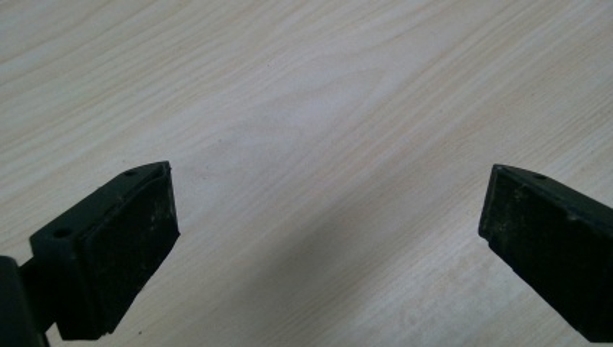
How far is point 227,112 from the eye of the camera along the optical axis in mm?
175

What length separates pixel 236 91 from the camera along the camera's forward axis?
17.7 centimetres

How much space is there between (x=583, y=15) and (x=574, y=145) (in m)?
0.085

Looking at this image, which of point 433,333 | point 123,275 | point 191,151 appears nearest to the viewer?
point 123,275

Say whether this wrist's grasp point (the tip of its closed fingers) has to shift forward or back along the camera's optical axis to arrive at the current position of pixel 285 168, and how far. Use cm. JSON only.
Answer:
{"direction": "forward", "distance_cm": 5.3}

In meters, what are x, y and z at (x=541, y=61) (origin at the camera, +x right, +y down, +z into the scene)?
(0.136, -0.065, 0.181)

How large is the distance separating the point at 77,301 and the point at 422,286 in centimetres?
14.0

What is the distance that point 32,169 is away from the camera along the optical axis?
0.552 ft

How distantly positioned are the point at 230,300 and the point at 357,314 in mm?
62

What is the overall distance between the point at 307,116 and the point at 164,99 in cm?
8.2

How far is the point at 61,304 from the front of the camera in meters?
0.060

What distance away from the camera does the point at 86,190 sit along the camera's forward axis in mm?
165

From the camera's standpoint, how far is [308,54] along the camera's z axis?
7.18 inches

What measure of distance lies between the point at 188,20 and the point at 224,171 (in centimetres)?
9.8

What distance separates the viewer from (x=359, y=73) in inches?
7.06

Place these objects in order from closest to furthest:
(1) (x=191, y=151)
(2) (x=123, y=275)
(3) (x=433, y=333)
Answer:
1. (2) (x=123, y=275)
2. (3) (x=433, y=333)
3. (1) (x=191, y=151)

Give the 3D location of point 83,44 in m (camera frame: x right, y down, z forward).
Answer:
(-0.134, -0.078, 0.186)

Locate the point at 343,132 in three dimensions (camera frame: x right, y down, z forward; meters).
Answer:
(0.020, -0.023, 0.171)

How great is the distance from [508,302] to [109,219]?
171 mm

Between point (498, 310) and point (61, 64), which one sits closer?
point (498, 310)

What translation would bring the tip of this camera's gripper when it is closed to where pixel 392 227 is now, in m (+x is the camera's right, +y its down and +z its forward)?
(0.034, 0.020, 0.046)

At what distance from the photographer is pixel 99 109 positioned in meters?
0.176

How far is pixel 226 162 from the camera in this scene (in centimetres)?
16.8

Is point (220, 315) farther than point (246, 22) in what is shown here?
No

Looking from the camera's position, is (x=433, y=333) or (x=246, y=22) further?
(x=246, y=22)

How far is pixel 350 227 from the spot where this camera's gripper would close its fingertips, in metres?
0.052

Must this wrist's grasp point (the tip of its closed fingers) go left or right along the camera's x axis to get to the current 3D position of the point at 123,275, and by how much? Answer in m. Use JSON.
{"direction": "left", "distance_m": 0.050}
